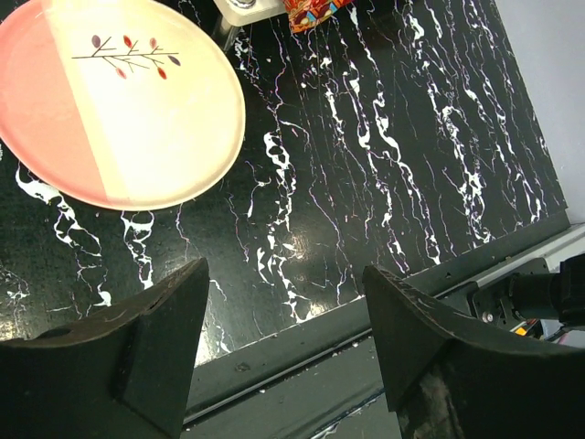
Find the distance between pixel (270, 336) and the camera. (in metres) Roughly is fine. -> Its depth is about 0.34 metres.
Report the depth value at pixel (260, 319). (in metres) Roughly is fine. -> Roughly 0.34 metres from the viewpoint.
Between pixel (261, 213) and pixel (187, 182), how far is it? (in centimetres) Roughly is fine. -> 8 centimetres
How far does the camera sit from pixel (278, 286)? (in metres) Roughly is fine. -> The camera is 0.36 metres from pixel (278, 286).
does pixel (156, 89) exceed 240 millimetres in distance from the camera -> Yes.
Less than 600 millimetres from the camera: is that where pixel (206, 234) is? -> Yes.
